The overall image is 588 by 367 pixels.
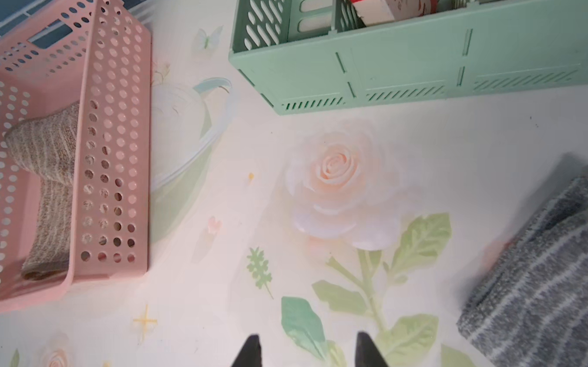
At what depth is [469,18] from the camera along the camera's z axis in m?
0.166

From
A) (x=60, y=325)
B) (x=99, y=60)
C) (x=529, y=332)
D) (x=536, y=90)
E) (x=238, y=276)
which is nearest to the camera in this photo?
(x=529, y=332)

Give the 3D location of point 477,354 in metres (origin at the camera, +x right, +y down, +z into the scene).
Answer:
(0.124, 0.107, 0.199)

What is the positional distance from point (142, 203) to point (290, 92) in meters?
0.204

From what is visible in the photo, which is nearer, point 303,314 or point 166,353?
point 303,314

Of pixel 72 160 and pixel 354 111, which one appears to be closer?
pixel 354 111

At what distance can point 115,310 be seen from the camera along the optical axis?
329 millimetres

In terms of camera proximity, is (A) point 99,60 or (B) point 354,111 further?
(A) point 99,60

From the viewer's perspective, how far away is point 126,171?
0.317 meters

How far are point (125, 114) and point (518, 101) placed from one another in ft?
1.245

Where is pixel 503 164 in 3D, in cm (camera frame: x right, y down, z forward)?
(15.6, -1.3, 21.6)

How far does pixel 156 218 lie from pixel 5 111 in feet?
0.962

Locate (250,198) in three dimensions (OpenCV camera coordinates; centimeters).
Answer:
(-4.3, 1.4, 29.3)

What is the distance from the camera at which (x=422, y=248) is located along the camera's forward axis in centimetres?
22.5

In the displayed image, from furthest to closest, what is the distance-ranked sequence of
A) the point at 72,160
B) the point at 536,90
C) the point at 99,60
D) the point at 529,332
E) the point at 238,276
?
the point at 72,160 > the point at 99,60 > the point at 238,276 > the point at 536,90 > the point at 529,332

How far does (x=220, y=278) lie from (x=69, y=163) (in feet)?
0.898

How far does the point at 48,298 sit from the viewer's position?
0.253m

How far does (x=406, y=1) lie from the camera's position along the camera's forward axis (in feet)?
0.649

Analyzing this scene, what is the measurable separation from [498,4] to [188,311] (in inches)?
13.00

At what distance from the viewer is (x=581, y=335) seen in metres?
0.168

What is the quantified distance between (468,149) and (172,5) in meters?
0.414

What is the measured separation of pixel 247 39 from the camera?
0.245 m

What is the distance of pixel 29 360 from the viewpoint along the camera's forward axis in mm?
367
